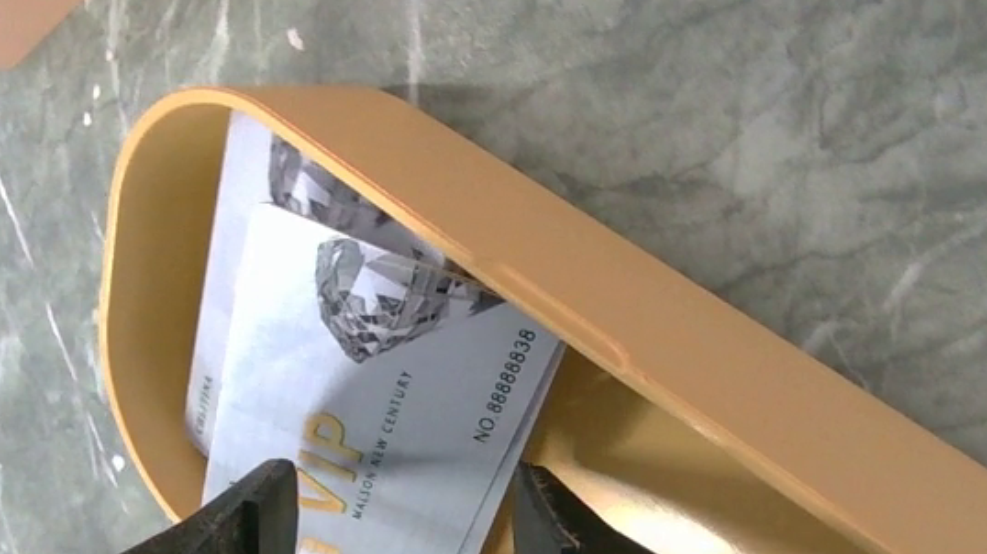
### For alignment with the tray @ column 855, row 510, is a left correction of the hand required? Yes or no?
No.

